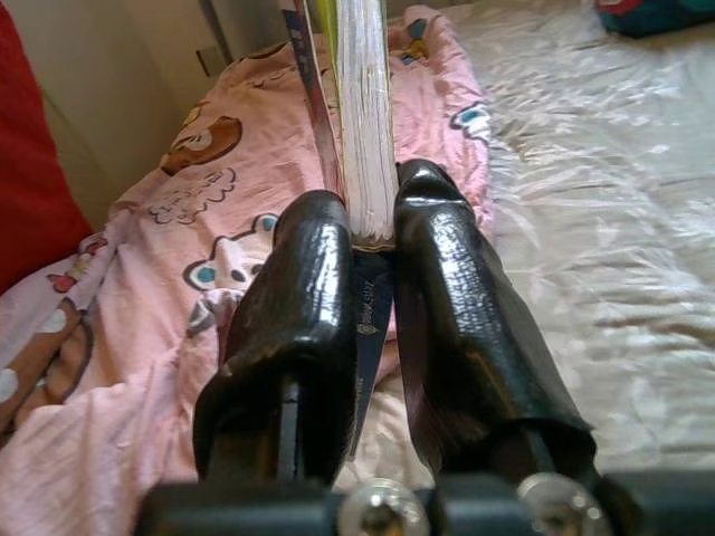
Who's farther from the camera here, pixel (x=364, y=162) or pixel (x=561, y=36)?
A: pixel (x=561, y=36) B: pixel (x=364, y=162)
A: pixel (x=561, y=36)

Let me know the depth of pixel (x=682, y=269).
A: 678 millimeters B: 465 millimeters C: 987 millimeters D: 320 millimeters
B: 465 millimeters

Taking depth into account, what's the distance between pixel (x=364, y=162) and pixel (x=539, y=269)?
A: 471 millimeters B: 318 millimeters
A: 471 millimeters

